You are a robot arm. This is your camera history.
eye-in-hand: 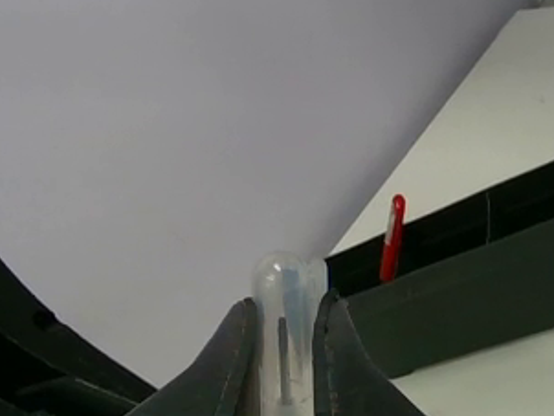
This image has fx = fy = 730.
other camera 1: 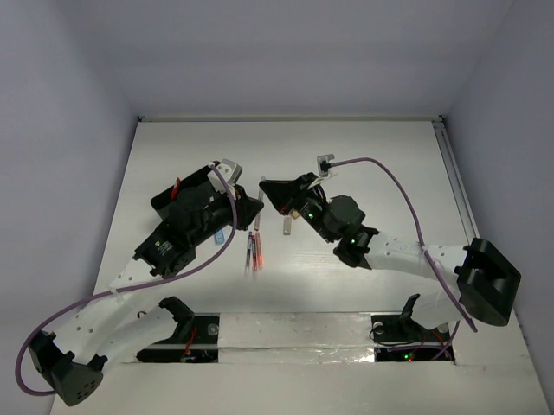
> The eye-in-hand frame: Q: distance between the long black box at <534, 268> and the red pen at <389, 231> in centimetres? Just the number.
9.9
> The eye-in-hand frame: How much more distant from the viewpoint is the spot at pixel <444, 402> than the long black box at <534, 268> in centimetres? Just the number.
6.7
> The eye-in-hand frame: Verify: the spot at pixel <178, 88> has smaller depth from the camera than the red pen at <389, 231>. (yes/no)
No.
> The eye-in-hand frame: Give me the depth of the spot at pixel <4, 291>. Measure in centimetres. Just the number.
18.1
